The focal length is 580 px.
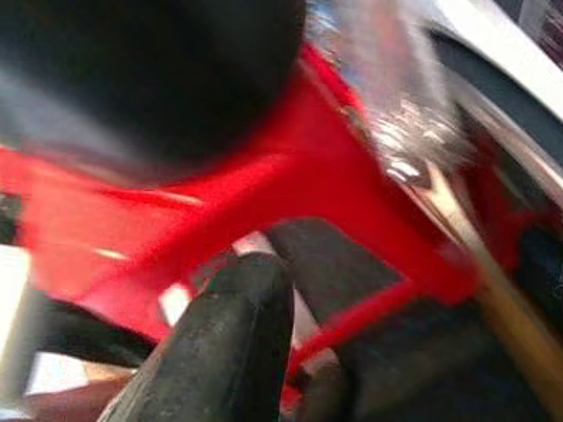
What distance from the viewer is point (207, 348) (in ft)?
0.221

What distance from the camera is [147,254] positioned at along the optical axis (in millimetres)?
430

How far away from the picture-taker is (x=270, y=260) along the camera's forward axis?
8.9 cm

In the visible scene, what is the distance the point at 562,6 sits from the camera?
18.5 cm

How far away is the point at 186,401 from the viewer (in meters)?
0.062

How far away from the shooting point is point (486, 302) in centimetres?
66.9

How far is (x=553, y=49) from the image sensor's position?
207 millimetres

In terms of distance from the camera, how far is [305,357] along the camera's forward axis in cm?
82.0

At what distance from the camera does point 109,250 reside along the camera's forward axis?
437mm
